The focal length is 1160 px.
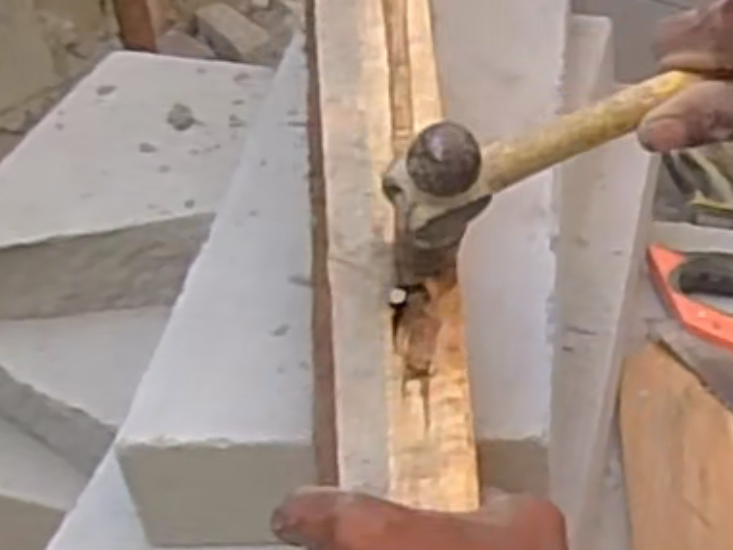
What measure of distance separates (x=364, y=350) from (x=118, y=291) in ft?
1.331

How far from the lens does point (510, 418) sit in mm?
538

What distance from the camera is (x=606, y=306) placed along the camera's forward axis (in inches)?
31.64

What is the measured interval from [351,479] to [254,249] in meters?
0.232

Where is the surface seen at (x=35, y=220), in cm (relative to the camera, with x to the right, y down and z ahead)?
(-21.2, -3.8, 83.1)

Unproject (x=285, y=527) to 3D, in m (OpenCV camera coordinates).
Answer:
(-0.027, 0.094, 0.458)

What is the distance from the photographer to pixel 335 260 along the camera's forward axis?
0.502m

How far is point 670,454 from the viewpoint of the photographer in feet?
2.512

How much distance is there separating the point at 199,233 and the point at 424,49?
0.326 metres

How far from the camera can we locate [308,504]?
45.1 cm

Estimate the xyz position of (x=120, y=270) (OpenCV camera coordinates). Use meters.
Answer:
(-0.161, -0.005, 0.843)

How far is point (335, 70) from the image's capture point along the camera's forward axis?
1.762 feet

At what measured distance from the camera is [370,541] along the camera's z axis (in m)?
0.412

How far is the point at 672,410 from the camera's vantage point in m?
0.796

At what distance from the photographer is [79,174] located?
2.842ft

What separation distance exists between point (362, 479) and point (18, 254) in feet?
1.423
